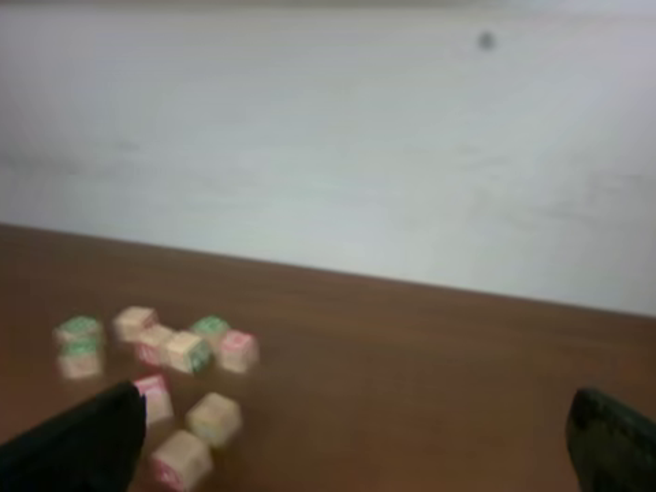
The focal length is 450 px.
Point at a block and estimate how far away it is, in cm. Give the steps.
Pixel: (213, 417)
Opposite edges: (199, 402), (233, 435)
Apparent size = √((233 - 199)² + (435 - 402)²) = 47 px
True size ≈ 4.4 cm
Distance from the camera = focal length × true size / apparent size = 450 × 4.4 / 47 = 42.1 cm
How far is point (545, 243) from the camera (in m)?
0.60
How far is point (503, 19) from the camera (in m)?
0.50
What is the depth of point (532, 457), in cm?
40.0
